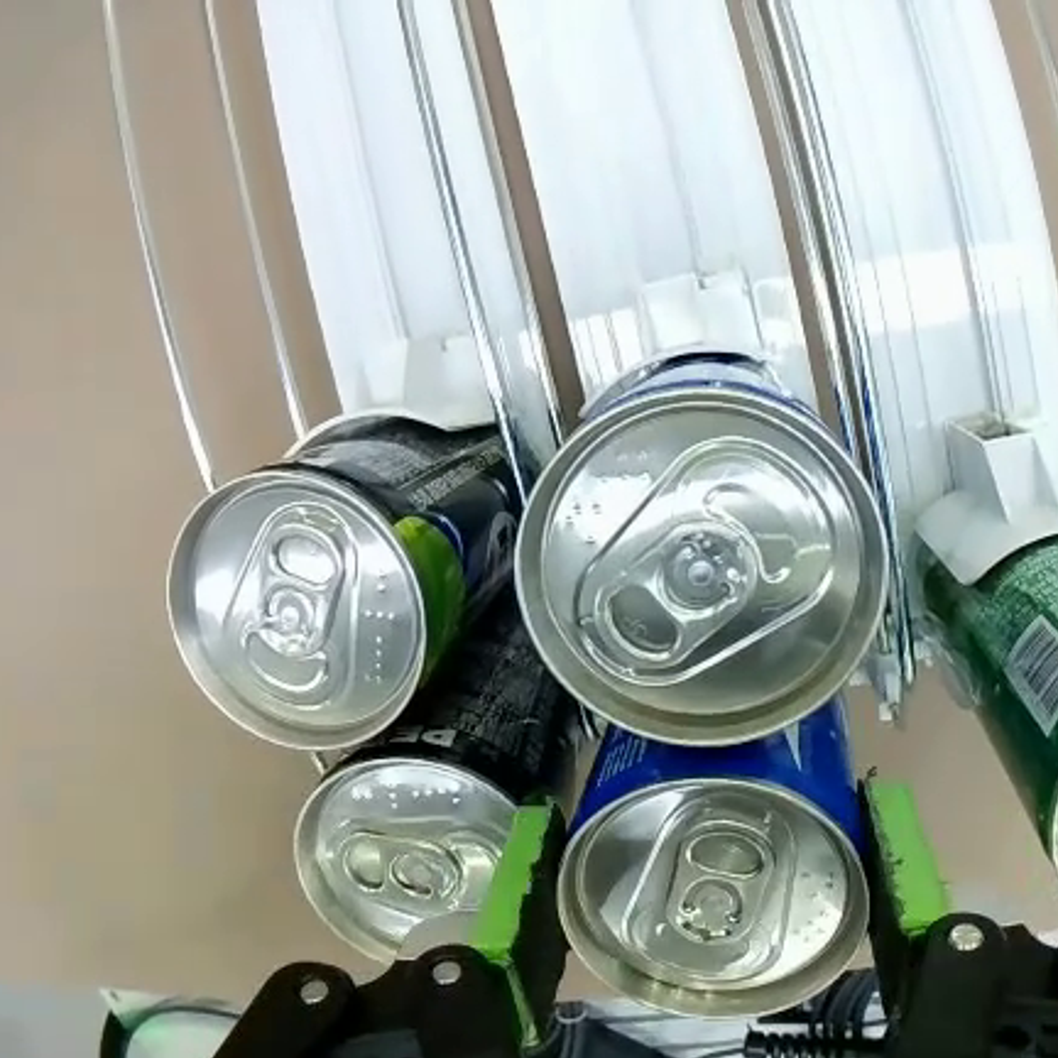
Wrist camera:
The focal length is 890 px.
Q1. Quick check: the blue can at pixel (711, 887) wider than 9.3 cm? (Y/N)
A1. N.

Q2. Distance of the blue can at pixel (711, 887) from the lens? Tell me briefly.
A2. Around 13.3 cm.

